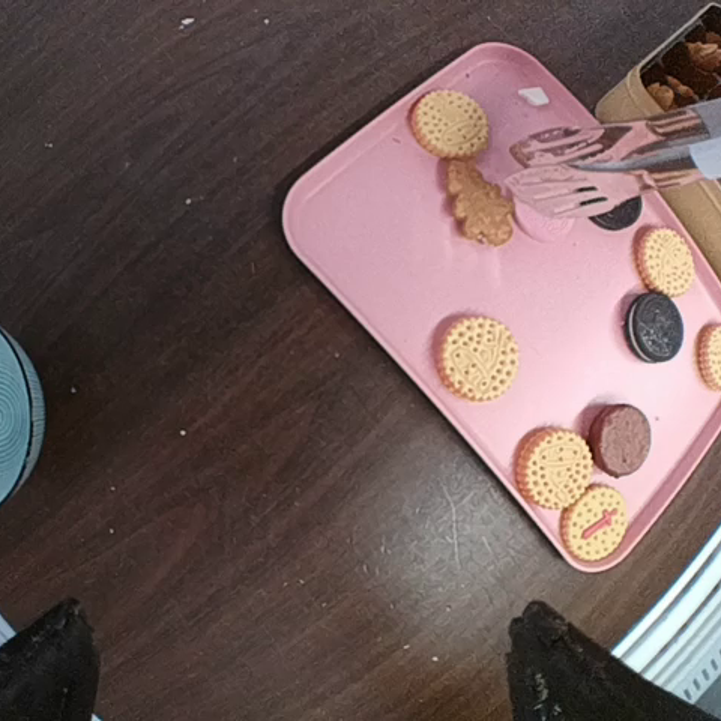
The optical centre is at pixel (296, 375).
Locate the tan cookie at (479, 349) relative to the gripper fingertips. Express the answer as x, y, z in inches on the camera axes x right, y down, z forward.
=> (3.9, -2.7, 6.8)
